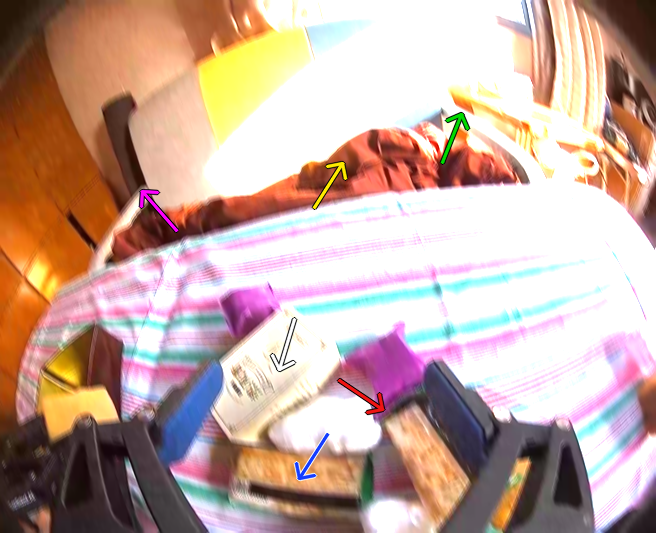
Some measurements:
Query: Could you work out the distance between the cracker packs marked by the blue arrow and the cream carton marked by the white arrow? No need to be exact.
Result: approximately 8cm
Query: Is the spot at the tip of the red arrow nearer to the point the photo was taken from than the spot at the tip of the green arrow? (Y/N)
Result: Y
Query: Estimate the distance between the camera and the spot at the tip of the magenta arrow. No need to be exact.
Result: approximately 77cm
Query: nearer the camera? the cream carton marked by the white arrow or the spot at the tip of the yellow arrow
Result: the cream carton marked by the white arrow
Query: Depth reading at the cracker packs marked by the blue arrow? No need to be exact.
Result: approximately 13cm
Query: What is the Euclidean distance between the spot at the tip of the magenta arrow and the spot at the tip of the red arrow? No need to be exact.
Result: approximately 109cm
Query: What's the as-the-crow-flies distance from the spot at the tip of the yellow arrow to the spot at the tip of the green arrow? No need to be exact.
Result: approximately 50cm
